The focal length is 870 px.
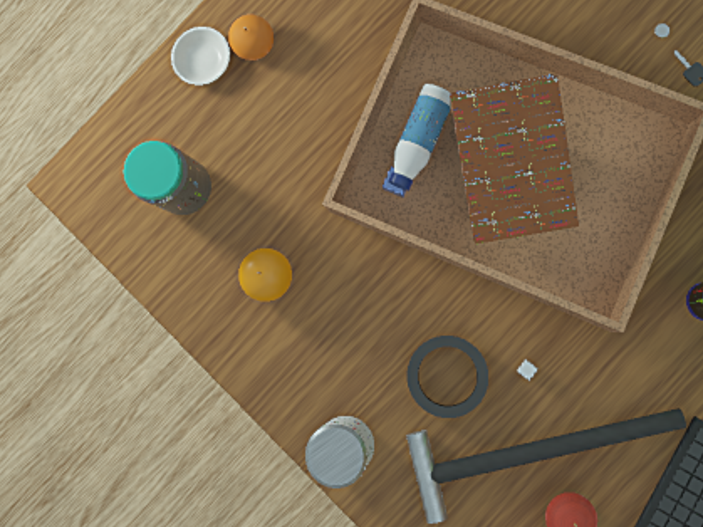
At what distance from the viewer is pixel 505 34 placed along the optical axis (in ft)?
3.576

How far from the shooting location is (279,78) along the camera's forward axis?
3.925 feet

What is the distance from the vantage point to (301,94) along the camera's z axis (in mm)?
1191

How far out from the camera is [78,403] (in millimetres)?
1847

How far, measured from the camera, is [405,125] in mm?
1169

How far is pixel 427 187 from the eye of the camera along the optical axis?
45.63 inches

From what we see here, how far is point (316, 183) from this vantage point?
1.179 metres

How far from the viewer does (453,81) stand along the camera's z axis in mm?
1166

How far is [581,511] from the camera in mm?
1058
